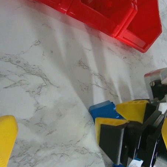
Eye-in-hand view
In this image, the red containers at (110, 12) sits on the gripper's right.
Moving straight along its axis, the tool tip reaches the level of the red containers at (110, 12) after 11.2 inches.
